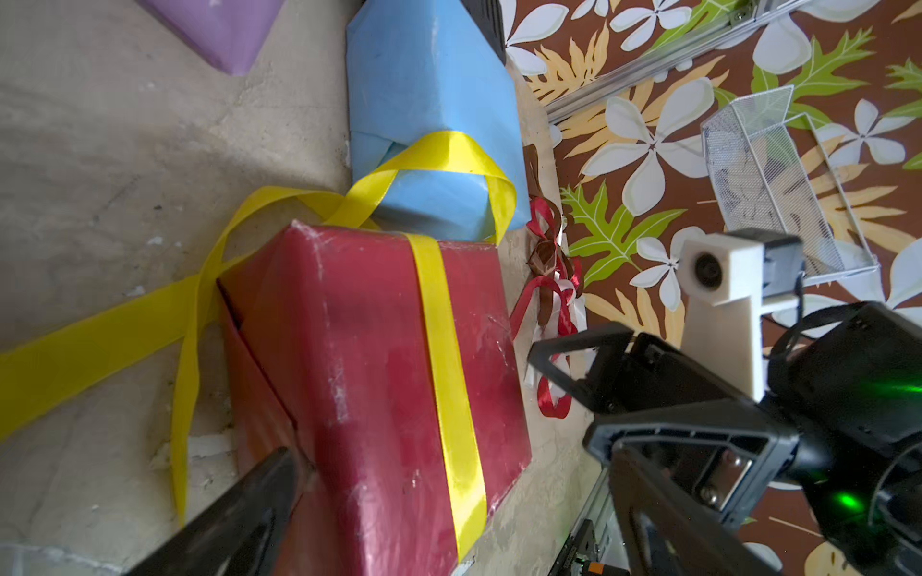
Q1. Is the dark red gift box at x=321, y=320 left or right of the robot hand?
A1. left

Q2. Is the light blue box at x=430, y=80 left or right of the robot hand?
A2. left

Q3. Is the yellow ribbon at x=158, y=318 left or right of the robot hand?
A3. left

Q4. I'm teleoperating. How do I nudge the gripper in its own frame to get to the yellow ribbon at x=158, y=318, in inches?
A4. 4.6 in to the left, 0.8 in up, 1.8 in forward

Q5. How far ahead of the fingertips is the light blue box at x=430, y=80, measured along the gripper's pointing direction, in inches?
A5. 5.9 in

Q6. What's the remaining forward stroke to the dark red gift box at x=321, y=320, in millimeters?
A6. 22 mm

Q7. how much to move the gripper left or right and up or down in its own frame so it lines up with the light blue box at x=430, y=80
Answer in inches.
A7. 0.6 in to the left, 4.0 in up

